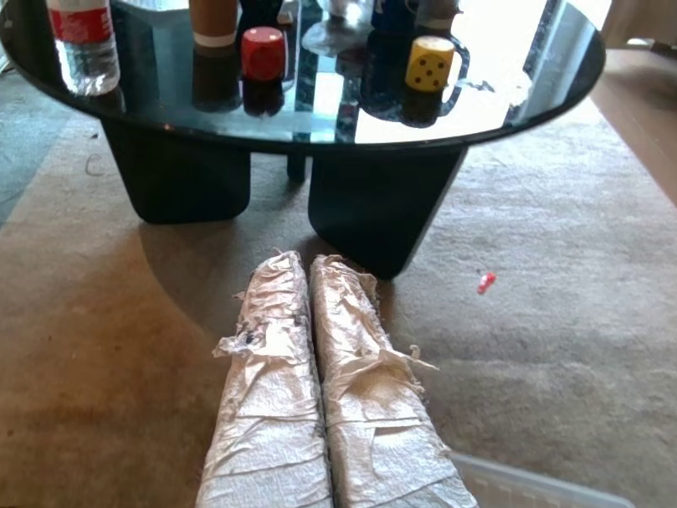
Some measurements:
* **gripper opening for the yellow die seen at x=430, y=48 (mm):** 49
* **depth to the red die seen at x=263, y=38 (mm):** 643
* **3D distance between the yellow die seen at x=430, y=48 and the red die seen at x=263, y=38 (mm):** 199
